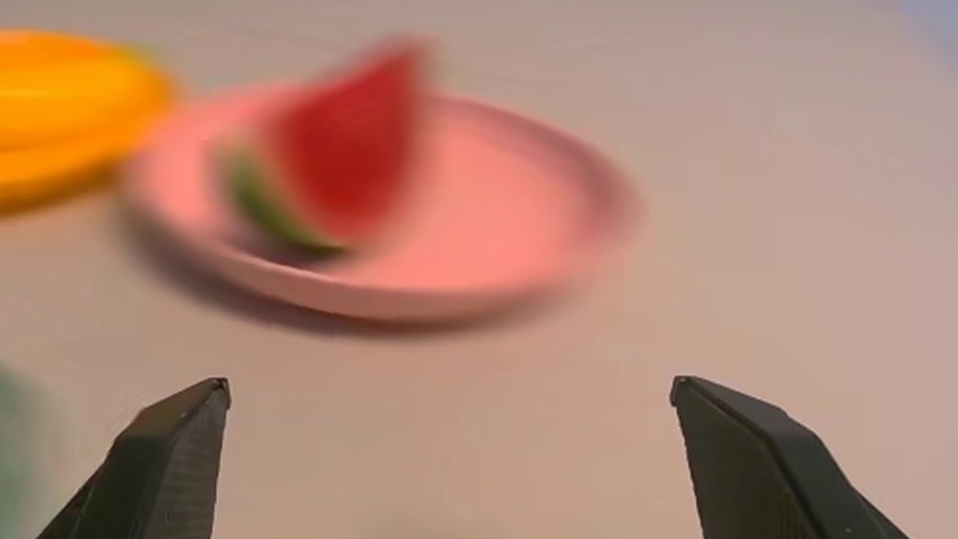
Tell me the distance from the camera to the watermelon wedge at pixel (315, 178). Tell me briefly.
Roughly 0.259 m from the viewpoint.
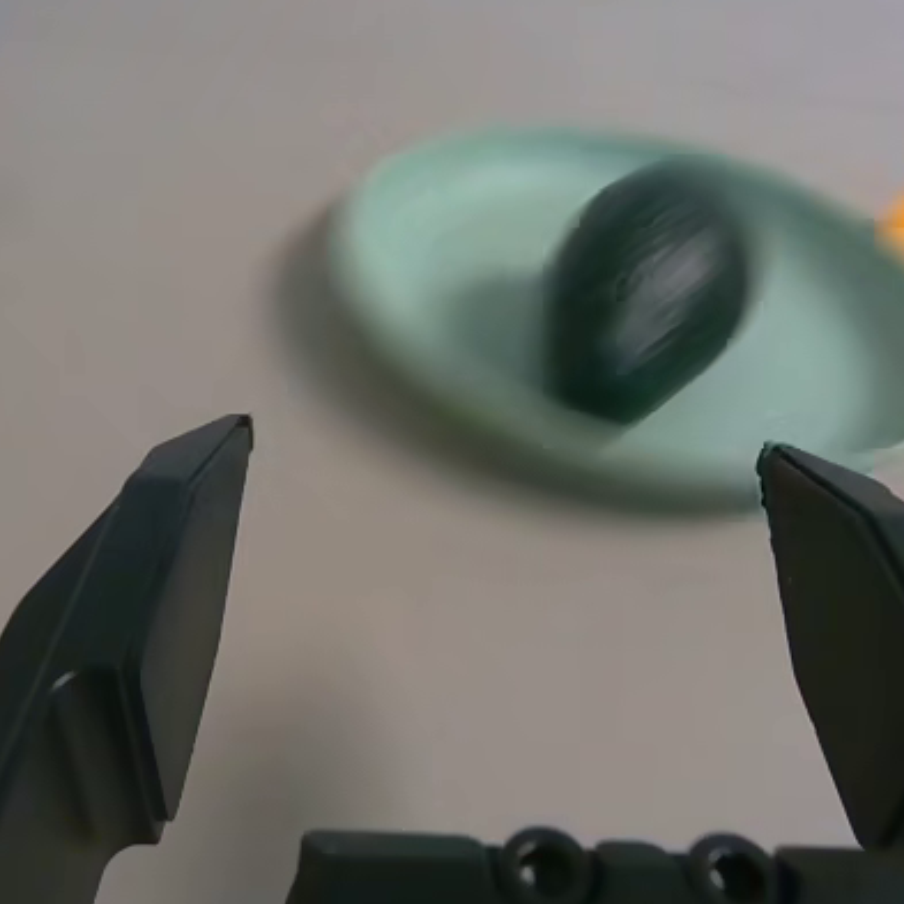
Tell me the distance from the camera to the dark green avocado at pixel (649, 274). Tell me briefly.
Roughly 0.230 m from the viewpoint.
